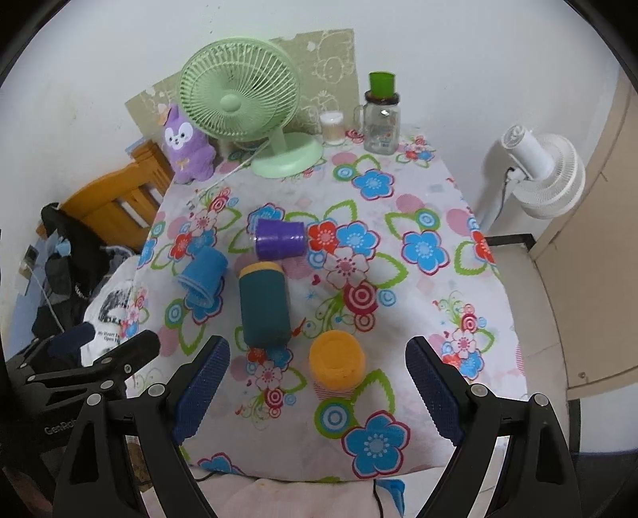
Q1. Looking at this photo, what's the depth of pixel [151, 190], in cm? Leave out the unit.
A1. 66.9

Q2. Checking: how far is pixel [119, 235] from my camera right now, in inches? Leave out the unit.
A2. 30.9

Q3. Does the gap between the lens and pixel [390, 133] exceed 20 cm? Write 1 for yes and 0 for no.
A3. 1

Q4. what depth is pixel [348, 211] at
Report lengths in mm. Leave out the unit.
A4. 431

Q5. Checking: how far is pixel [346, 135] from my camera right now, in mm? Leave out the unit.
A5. 560

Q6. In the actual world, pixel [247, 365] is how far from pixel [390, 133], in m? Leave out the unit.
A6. 0.511

